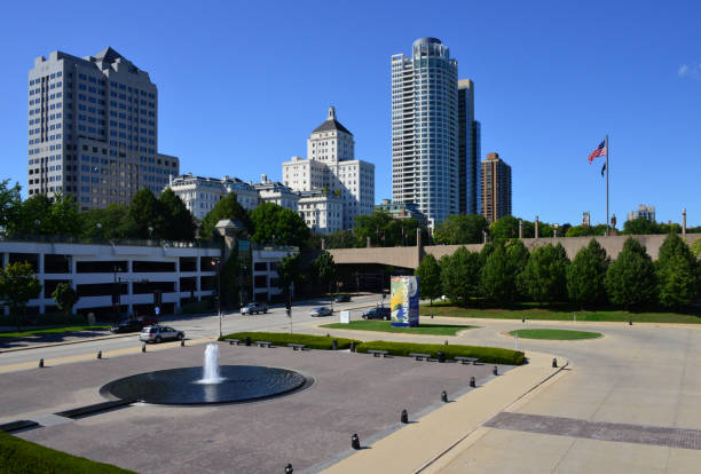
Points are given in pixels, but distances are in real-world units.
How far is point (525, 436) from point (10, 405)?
2187 cm

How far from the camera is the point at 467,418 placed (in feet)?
69.4

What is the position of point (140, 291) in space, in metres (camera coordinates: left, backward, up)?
(29.54, -76.56, -7.65)

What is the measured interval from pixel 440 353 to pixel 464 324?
83.3 ft

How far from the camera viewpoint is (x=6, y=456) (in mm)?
11664

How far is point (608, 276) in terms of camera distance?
202ft

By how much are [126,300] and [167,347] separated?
3354cm

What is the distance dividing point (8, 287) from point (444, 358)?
43351 millimetres

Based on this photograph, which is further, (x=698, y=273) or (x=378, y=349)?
(x=698, y=273)

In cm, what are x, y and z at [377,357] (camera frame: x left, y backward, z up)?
(-180, -3634, -806)

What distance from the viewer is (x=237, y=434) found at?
1952cm

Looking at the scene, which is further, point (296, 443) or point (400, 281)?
point (400, 281)

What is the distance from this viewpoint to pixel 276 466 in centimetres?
1625

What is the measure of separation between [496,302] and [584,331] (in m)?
24.4

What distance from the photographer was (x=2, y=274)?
177ft

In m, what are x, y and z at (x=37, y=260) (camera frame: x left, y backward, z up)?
(37.85, -65.81, -2.84)

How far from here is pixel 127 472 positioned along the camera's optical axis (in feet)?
39.6

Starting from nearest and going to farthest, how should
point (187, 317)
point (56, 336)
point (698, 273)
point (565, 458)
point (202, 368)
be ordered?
point (565, 458)
point (202, 368)
point (56, 336)
point (698, 273)
point (187, 317)

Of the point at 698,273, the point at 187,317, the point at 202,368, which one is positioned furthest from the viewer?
the point at 187,317

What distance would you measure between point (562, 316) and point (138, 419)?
51.9m

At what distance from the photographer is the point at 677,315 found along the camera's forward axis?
190 feet

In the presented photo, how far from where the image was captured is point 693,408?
22.2m

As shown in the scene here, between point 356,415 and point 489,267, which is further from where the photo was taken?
point 489,267
